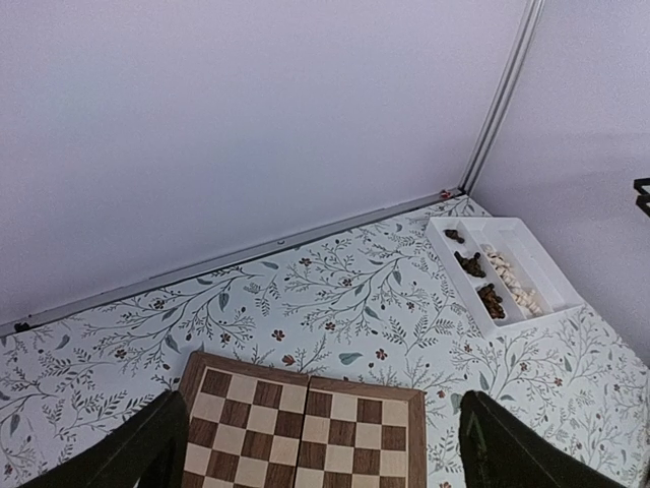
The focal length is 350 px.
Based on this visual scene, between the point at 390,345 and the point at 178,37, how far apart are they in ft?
1.53

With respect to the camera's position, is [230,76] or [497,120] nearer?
[230,76]

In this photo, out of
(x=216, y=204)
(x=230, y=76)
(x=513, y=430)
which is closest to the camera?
(x=513, y=430)

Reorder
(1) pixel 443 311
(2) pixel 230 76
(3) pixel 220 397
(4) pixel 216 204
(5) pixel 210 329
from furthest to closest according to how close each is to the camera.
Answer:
1. (1) pixel 443 311
2. (4) pixel 216 204
3. (5) pixel 210 329
4. (2) pixel 230 76
5. (3) pixel 220 397

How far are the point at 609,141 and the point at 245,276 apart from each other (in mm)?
754

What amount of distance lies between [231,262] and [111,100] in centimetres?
30.2

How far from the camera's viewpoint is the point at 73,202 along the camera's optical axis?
347 millimetres

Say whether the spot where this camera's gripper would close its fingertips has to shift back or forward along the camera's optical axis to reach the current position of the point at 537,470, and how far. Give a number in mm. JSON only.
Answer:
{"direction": "back", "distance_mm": 43}

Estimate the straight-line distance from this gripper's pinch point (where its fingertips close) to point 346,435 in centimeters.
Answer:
29.2

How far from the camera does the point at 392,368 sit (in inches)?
17.12

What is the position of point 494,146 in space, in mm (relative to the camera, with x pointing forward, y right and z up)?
(780, 434, 232)

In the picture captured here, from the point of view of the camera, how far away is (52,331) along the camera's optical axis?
36.7cm

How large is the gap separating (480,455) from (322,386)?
0.32m

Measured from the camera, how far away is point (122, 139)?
0.34m

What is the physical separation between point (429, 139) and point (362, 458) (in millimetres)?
591

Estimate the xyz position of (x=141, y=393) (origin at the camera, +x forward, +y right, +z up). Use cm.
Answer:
(34.6, -21.4, -18.4)

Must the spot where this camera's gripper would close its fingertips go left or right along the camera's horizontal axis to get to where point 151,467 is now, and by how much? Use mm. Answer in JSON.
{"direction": "left", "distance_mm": 48}

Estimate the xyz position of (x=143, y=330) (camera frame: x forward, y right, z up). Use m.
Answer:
(0.409, -0.237, -0.122)

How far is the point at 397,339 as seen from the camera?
47.3 cm

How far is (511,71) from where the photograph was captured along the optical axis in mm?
653

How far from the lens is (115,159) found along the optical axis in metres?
0.35

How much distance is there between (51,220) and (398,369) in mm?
490

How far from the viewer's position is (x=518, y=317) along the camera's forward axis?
1.702 ft

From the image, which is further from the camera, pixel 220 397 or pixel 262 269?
pixel 262 269

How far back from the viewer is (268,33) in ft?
1.17

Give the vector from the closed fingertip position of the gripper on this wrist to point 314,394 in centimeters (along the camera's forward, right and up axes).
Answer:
(27.2, -0.9, -12.5)

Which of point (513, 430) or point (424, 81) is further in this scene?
point (424, 81)
